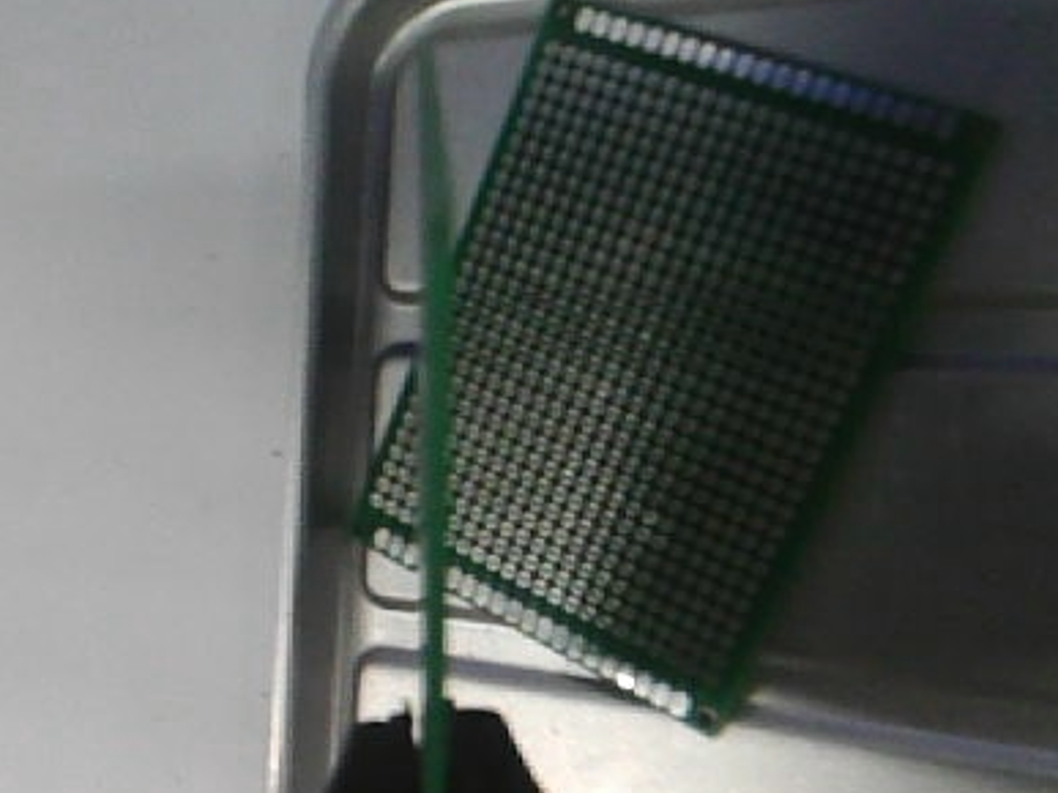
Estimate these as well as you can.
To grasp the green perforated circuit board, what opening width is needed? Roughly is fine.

6 centimeters

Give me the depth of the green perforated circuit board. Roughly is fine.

17 centimeters

